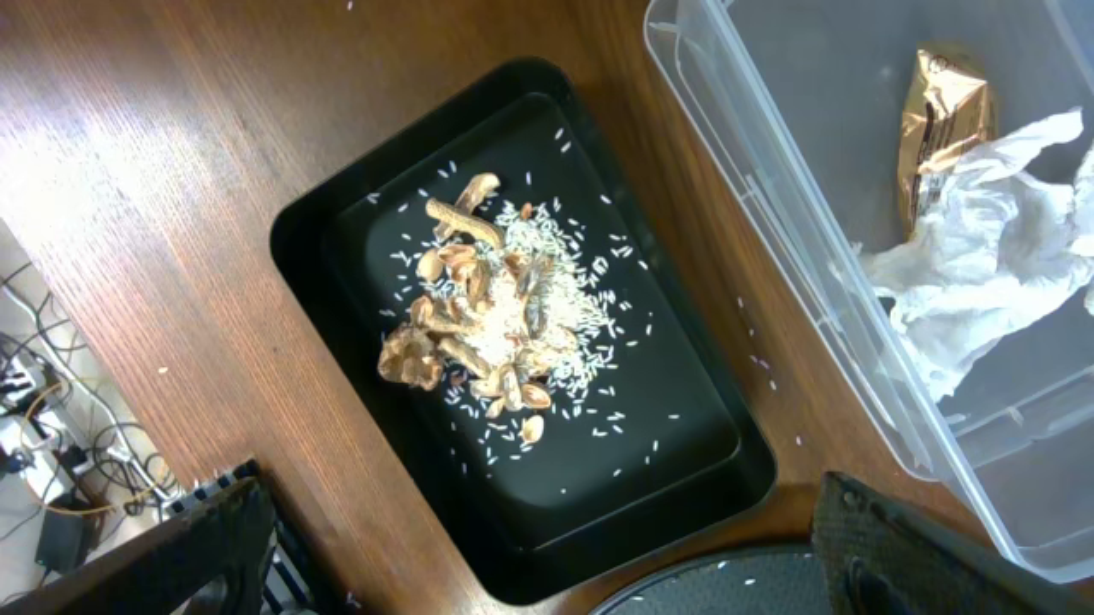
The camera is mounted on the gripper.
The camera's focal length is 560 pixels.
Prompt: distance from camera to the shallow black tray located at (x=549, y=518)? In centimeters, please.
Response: 36.4 cm or so.

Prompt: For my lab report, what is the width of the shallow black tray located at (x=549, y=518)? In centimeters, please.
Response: About 19.4 cm, judging by the image.

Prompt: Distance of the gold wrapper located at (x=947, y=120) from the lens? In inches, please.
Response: Looks like 10.6 in.

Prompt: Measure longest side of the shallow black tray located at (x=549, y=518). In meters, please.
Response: My estimate is 0.282 m.

